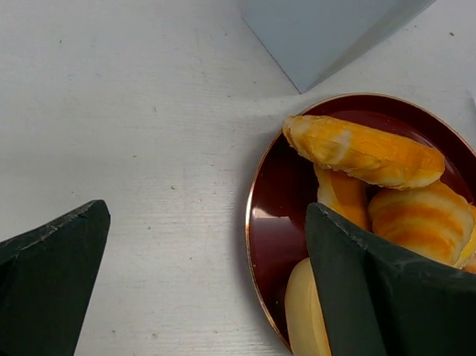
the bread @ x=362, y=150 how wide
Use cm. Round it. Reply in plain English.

The bread @ x=362, y=150 is roughly 4 centimeters across.

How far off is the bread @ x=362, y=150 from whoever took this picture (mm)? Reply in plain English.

The bread @ x=362, y=150 is at a depth of 253 millimeters.

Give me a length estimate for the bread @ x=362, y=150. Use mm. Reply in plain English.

End to end, the bread @ x=362, y=150 spans about 125 millimeters.

